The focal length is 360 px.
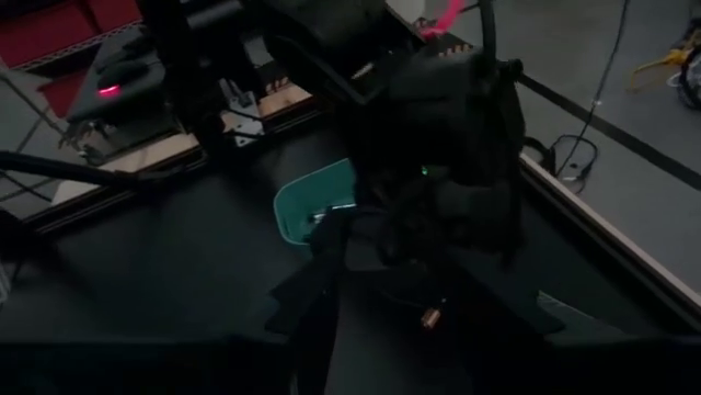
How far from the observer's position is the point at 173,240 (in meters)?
0.528

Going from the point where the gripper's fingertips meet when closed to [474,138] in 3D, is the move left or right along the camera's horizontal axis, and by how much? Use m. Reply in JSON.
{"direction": "right", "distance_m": 0.057}

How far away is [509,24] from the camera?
2425 millimetres

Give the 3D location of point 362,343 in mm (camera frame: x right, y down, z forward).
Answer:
(8, 144, 356)

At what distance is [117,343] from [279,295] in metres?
0.039

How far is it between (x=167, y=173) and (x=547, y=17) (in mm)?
2653

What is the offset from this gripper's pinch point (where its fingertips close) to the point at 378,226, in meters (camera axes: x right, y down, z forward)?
(0.007, 0.001, 0.149)

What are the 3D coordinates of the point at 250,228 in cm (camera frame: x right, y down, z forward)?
(-14.5, 4.2, 50.4)

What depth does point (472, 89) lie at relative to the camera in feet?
0.634

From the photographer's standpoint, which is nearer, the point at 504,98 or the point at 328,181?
the point at 504,98

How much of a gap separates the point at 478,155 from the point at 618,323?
0.238 m

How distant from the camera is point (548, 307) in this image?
2.68 inches

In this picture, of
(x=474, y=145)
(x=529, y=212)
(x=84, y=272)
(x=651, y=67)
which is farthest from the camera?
(x=651, y=67)

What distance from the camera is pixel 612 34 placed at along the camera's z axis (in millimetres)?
2055

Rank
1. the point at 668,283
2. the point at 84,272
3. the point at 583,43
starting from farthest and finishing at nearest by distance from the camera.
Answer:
the point at 583,43
the point at 84,272
the point at 668,283

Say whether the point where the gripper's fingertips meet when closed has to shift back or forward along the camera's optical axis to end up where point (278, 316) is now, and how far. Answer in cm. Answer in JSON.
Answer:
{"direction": "back", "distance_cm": 4.5}

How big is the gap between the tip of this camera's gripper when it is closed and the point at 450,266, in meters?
0.020

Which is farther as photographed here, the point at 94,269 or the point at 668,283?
the point at 94,269

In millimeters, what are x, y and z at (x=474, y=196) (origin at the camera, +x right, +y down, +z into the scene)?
(76, -1, 226)

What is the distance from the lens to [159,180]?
24.16 inches

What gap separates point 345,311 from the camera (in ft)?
1.262

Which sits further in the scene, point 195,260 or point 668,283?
point 195,260

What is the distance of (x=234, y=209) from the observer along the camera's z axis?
1.781ft

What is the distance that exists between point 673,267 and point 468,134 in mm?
1357

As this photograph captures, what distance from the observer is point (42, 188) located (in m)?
0.732

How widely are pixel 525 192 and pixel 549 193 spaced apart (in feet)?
0.096

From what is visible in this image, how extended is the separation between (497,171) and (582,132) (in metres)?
1.691
